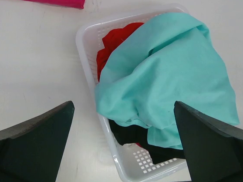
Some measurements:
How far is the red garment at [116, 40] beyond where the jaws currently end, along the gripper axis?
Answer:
8.1 inches
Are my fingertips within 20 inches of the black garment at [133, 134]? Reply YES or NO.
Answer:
YES
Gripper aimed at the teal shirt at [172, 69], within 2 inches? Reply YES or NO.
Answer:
NO
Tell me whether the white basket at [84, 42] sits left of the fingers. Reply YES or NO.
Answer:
YES
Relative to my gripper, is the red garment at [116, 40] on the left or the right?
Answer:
left
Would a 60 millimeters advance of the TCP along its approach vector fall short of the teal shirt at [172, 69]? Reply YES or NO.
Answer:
YES
